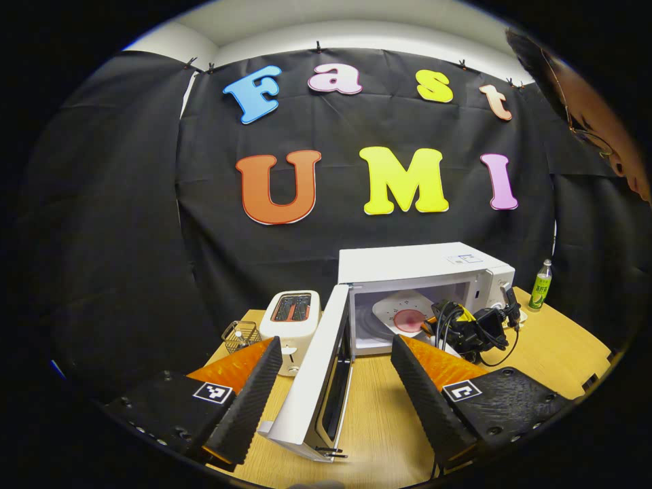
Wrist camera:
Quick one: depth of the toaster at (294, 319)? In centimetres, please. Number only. 40.6
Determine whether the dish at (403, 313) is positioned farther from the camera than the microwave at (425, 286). yes
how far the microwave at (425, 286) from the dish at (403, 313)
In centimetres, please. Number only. 17.1
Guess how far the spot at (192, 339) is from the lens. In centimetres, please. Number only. 65.0
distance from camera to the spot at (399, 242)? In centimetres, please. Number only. 74.2
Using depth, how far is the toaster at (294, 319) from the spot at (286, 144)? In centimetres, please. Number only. 64.1
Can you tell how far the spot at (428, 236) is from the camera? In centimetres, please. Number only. 73.5
